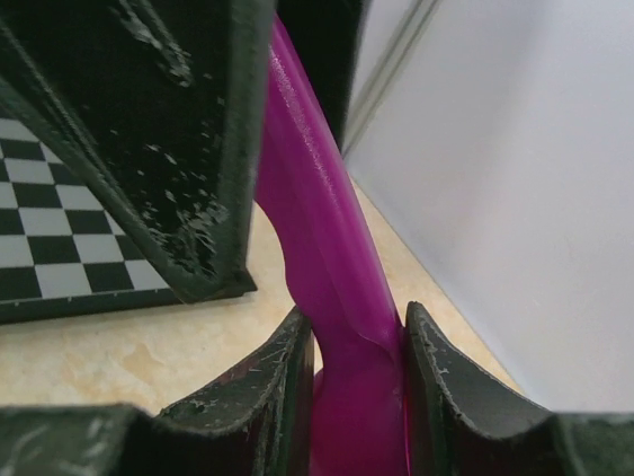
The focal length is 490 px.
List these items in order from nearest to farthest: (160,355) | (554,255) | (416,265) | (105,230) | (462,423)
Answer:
(462,423) → (160,355) → (105,230) → (554,255) → (416,265)

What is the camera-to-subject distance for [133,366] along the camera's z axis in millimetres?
424

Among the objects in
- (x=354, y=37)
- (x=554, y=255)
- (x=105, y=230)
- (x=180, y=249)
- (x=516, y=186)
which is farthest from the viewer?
(x=516, y=186)

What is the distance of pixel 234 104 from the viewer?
0.07m

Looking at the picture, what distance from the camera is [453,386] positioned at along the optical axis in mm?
83

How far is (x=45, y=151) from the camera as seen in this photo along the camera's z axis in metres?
0.54

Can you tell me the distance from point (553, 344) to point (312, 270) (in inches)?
24.12

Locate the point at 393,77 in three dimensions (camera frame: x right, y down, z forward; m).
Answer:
(0.133, -0.276, 0.834)

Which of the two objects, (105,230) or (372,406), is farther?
(105,230)

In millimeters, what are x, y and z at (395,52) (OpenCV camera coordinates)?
(133, -310, 810)

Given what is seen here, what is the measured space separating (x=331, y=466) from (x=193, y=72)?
100 mm

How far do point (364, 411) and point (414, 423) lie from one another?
16mm

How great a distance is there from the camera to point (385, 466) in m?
0.12

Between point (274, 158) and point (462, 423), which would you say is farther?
point (274, 158)

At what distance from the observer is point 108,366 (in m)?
0.41

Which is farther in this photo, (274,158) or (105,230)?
(105,230)

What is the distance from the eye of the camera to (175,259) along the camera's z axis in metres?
0.09

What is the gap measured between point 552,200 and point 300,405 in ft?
2.05

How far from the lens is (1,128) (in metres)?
0.54

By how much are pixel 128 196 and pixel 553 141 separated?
658 mm

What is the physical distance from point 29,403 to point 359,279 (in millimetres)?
342

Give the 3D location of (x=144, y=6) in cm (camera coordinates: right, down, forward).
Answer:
(-2.4, -3.3, 7.3)

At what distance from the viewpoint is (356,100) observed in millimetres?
874
